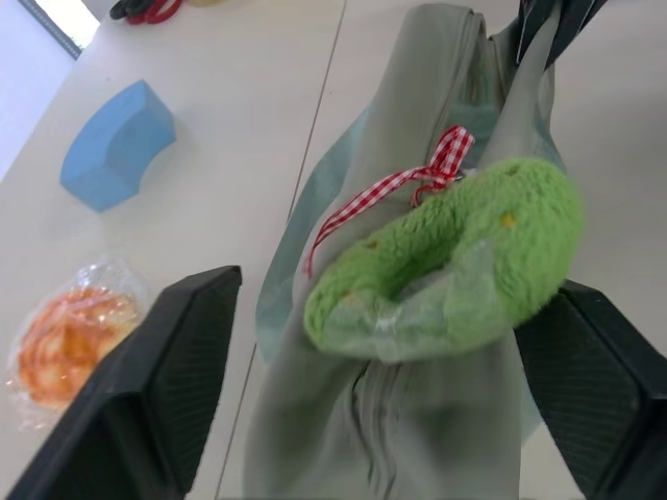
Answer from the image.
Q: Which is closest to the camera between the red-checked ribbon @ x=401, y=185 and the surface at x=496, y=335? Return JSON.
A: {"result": "surface at x=496, y=335"}
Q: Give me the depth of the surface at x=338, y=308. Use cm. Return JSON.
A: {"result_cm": 8.5}
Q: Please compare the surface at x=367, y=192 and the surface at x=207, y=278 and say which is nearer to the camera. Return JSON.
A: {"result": "surface at x=207, y=278"}
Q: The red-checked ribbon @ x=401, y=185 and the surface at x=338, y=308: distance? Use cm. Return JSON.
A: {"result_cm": 4.8}
